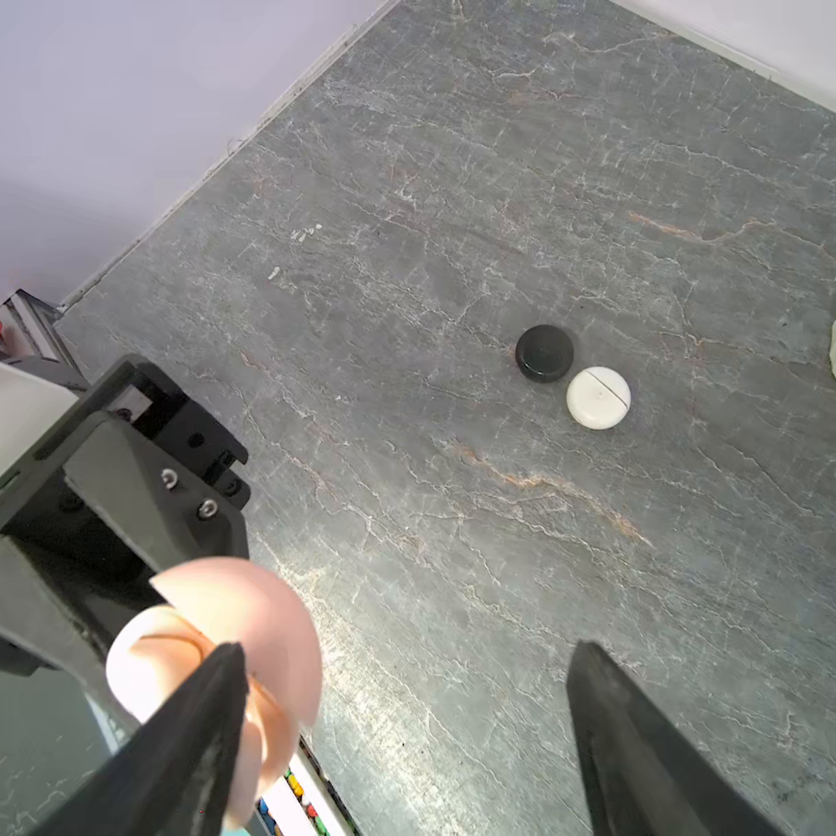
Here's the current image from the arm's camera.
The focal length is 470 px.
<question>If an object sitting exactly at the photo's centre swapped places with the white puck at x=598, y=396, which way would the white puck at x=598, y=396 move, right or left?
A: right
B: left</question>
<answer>B</answer>
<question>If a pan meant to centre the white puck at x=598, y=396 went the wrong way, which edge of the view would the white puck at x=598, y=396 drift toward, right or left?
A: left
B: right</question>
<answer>B</answer>
